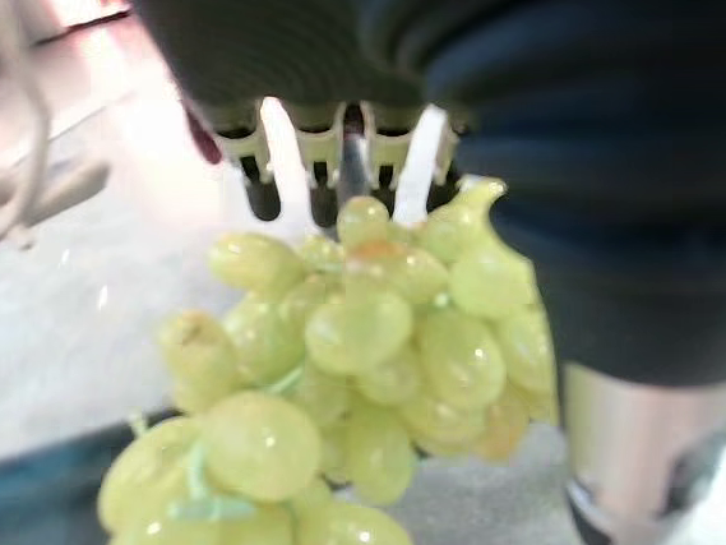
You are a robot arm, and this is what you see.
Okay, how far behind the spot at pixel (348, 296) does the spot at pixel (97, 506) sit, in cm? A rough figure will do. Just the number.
3
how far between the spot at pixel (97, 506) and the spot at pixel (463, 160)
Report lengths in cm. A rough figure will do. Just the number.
16
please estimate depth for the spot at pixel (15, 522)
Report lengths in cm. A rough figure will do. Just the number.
13
